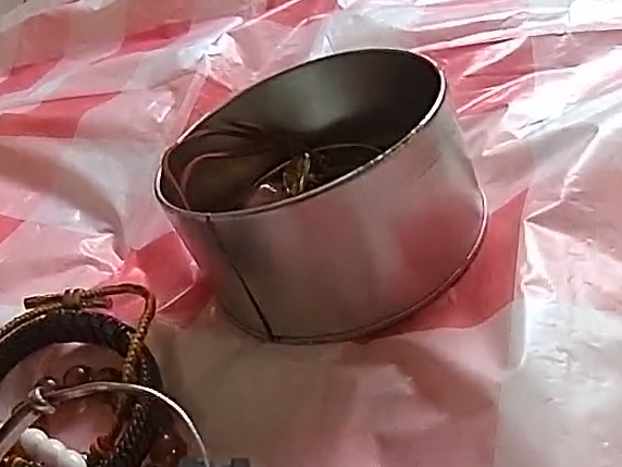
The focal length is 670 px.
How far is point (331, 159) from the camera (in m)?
0.241
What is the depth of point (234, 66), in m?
0.336
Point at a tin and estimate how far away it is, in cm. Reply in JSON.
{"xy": [320, 209], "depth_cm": 16.8}
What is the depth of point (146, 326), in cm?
20.4
